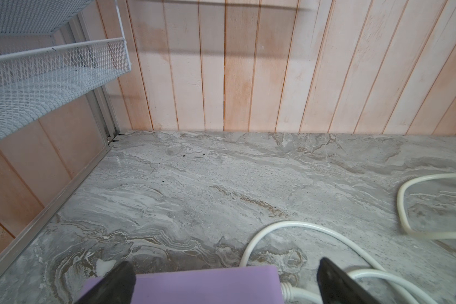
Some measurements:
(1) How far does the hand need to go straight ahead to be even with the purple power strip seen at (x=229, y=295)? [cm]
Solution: 2.3 cm
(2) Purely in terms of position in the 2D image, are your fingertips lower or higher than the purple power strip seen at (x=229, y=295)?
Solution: Higher
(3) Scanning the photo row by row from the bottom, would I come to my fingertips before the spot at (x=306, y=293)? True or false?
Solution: False
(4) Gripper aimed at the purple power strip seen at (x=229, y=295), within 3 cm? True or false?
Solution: False
